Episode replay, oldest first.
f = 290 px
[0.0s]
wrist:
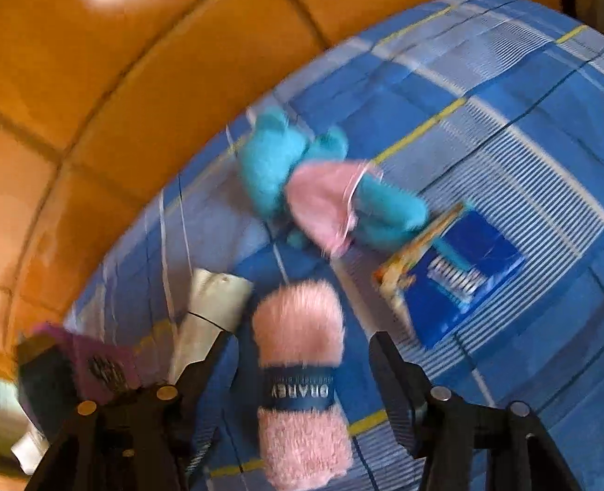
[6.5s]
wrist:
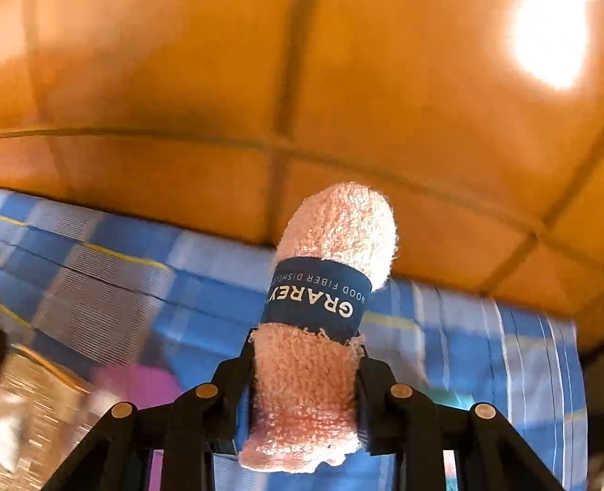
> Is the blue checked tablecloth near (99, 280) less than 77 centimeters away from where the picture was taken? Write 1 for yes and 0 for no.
1
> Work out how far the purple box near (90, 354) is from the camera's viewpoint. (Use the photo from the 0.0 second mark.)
22.3 centimeters.
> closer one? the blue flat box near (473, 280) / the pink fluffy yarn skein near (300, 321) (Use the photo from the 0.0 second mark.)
The blue flat box.
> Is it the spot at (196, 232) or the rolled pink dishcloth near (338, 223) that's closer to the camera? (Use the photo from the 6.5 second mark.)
The rolled pink dishcloth near (338, 223).
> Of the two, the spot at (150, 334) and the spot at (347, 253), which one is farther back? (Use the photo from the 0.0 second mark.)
The spot at (150, 334).
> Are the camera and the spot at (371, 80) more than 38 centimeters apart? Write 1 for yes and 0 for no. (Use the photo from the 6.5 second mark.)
0
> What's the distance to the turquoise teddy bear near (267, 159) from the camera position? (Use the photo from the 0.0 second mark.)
19.5 centimeters.
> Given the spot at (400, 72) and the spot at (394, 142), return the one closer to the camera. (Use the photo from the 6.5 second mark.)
The spot at (400, 72).
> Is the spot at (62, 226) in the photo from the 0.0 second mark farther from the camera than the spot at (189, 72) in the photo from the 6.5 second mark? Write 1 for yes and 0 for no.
1
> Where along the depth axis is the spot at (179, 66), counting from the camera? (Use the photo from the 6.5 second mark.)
23.6 centimeters.
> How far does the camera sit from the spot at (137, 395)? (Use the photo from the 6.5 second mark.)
24.8 centimeters.
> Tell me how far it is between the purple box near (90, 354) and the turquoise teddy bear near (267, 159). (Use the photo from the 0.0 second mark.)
26.3 centimeters.
